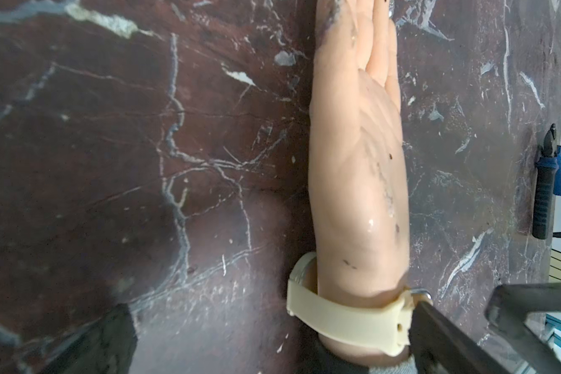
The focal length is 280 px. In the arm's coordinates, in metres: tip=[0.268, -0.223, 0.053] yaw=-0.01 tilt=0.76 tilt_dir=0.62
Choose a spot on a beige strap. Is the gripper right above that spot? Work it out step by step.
Beige strap: at (377, 329)
Where the gripper would land: (219, 272)
Gap right in the picture ~ 0.046 m
Gap up in the picture ~ -0.018 m
Picture right, in the arm's axes = (cos(yaw), sin(yaw)) = (cos(-0.01), sin(-0.01)) = (1.000, -0.010)
Picture up, in the arm's axes = (-sin(yaw), cos(yaw)) = (0.010, 1.000)
Move = gap right * picture right + gap up * picture up = 0.046 * (1.000, -0.010) + (-0.018) * (0.010, 1.000) = (0.046, -0.018) m
Goal = tip + move = (0.268, -0.223) + (0.046, -0.018) = (0.314, -0.241) m
Length of the move = sqrt(0.046**2 + (-0.018)**2) = 0.049 m
Lined up (within 0.02 m)? 0.049 >= 0.02, so no
